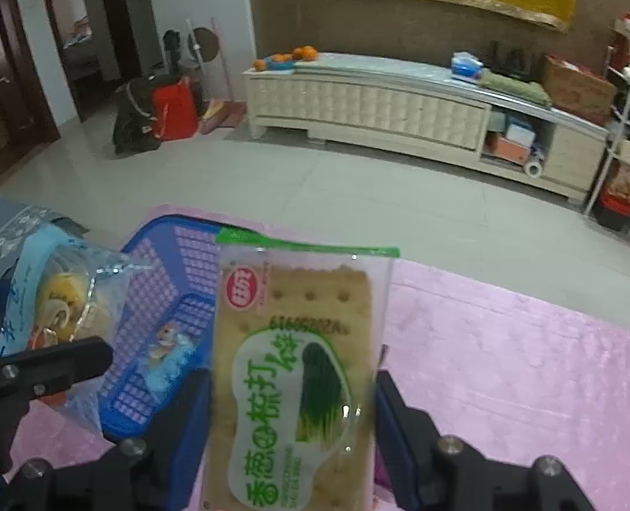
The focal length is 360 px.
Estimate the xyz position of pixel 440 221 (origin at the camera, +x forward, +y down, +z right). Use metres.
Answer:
(1.252, -0.130, 0.460)

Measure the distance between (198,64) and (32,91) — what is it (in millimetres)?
1474

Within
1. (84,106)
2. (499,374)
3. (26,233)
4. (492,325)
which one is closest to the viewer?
(499,374)

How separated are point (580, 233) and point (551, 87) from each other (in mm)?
627

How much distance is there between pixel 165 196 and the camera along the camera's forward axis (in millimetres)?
1427

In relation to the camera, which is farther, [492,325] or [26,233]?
[26,233]

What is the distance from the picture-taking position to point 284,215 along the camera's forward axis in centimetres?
129.0

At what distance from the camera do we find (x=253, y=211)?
131.6 cm

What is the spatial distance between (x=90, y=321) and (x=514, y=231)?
1397 millimetres

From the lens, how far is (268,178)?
1469 millimetres

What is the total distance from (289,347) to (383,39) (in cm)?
181.0

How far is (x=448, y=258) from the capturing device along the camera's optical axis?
1124 mm

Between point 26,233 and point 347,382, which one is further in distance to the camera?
point 26,233

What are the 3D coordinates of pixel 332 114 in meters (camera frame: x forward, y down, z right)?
(1.523, -0.641, 0.086)

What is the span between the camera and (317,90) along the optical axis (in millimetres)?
1459

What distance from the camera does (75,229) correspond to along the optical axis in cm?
71.6

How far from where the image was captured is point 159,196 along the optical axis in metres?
1.43

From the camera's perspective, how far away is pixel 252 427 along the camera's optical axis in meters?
0.10

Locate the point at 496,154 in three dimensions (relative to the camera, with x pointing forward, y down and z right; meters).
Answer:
(1.375, -0.453, 0.797)

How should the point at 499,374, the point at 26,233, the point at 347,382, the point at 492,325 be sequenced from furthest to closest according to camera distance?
the point at 26,233 → the point at 492,325 → the point at 499,374 → the point at 347,382

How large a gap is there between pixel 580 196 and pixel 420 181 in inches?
31.63

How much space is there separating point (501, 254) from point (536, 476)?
1237 millimetres

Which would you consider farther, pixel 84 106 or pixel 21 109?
pixel 84 106
